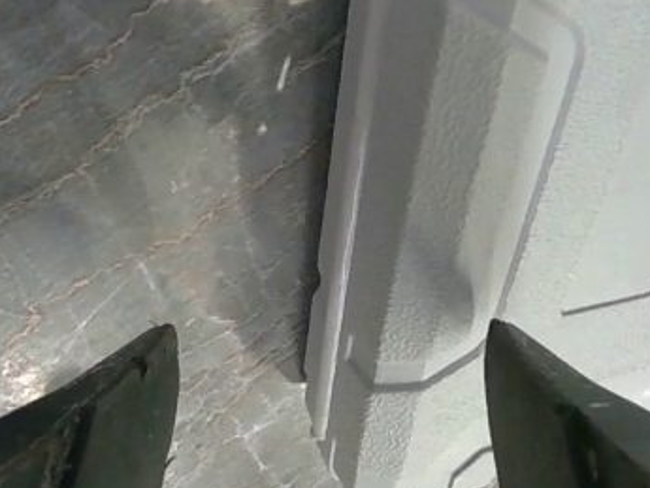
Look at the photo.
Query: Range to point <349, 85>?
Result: 15.1 cm
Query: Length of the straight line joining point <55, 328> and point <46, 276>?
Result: 1.5 cm
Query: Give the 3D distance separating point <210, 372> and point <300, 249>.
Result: 4.2 cm
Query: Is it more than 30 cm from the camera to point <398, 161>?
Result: nope
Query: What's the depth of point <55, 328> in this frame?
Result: 16.7 cm
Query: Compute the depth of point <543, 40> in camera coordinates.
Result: 12.1 cm
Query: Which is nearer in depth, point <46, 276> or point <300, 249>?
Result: point <46, 276>
